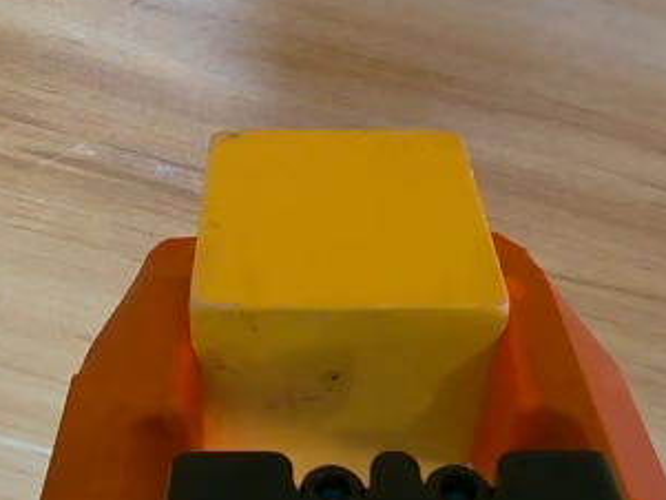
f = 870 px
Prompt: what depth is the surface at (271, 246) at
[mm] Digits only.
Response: 121

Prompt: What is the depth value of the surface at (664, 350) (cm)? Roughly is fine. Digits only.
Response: 22

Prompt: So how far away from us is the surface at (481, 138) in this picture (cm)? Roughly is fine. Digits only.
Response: 19

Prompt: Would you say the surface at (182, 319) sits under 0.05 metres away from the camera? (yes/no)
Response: no

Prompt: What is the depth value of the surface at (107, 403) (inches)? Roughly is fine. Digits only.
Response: 4

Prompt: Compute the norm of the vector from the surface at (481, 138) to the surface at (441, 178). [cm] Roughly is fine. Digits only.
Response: 6

